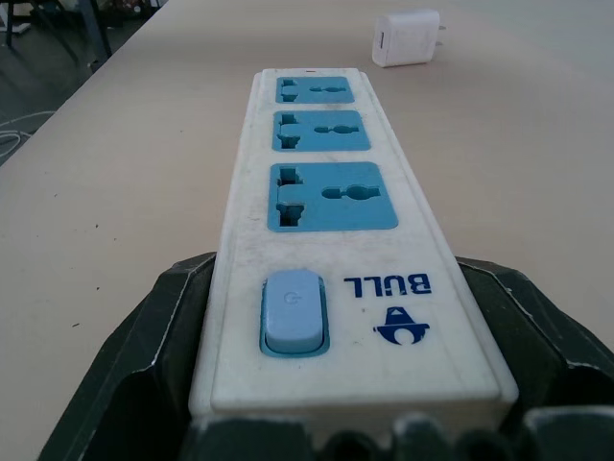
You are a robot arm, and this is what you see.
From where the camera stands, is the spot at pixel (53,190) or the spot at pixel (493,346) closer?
the spot at pixel (493,346)

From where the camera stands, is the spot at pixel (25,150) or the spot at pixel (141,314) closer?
the spot at pixel (141,314)

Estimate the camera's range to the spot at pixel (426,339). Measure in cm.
around 6.7 cm

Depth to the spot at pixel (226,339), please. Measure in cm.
around 6.7 cm

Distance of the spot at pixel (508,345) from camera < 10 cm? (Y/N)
Y

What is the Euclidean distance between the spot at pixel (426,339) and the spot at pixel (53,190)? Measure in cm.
around 16.7 cm

